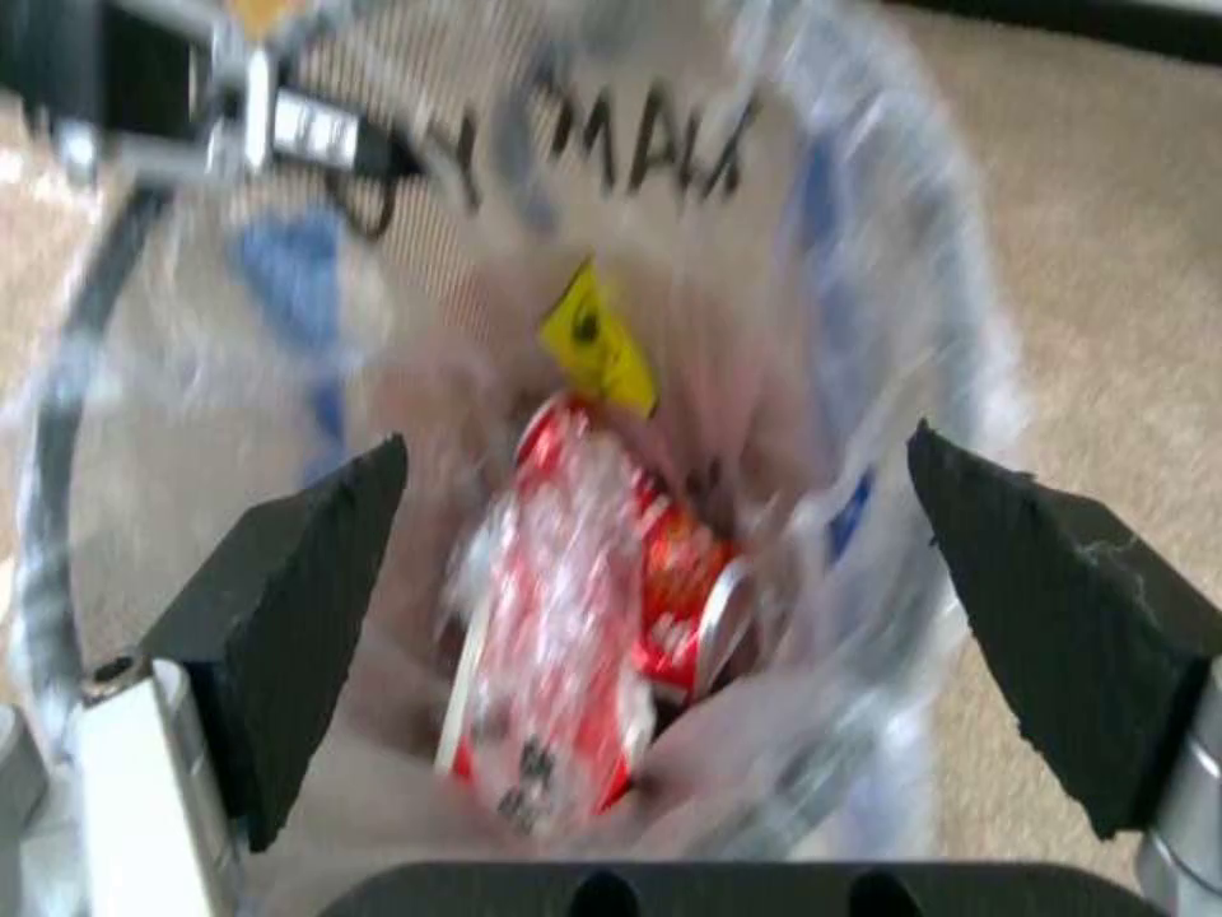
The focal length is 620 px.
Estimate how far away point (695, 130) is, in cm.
22.6
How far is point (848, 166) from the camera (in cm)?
19.1
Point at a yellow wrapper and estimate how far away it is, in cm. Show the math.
Location: (598, 338)
Edges: (563, 369), (628, 332)
Size in pixels = √((628 − 563)² + (369 − 332)²) = 75 px
True size ≈ 3.3 cm
Distance = focal length × true size / size in pixels = 620 × 3.3 / 75 = 27.3 cm
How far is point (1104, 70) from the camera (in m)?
0.90
